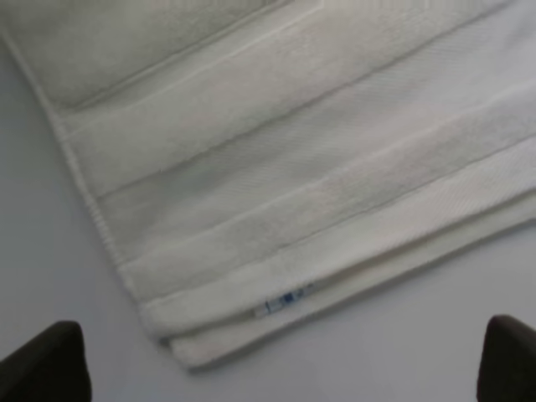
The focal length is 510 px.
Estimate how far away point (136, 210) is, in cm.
21.0
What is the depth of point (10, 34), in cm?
20.8
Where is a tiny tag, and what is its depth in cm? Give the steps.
Position in the image: (274, 305)
Edge pixels: (254, 313), (314, 289)
Size in the image = sqrt((314 - 254)^2 + (313 - 289)^2) = 65 px
Physical size ≈ 2.7 cm
Distance from the camera = focal length * physical size / size in the image = 510 * 2.7 / 65 = 21.2 cm
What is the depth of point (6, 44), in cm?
20.9
